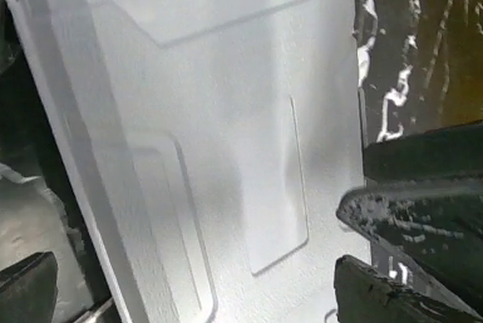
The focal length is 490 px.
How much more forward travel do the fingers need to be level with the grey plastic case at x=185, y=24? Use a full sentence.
Depth-wise, along the approach, the grey plastic case at x=185, y=24 lies in front of the fingers by 4.9 centimeters.

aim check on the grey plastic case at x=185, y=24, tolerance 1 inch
no

